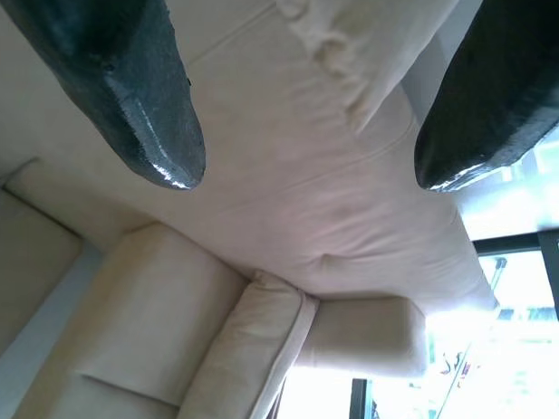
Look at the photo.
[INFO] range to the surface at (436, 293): 93 cm.
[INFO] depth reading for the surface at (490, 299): 101 cm.
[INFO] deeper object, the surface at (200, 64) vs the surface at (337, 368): The surface at (337, 368).
